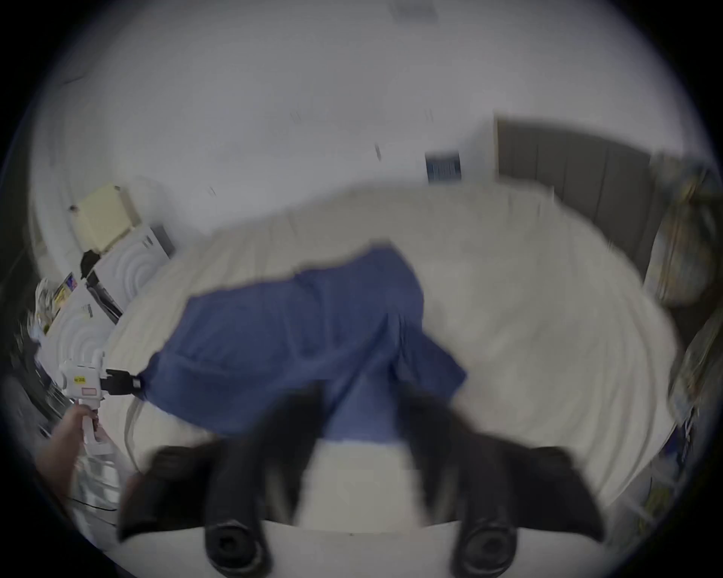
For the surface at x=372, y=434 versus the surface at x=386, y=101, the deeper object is the surface at x=386, y=101.
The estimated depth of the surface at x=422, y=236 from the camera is 47.7 centimeters.
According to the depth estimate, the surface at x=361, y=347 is 28.9 centimeters from the camera.
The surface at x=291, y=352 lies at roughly 31.3 centimeters from the camera.
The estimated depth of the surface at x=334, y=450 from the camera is 19.9 centimeters.
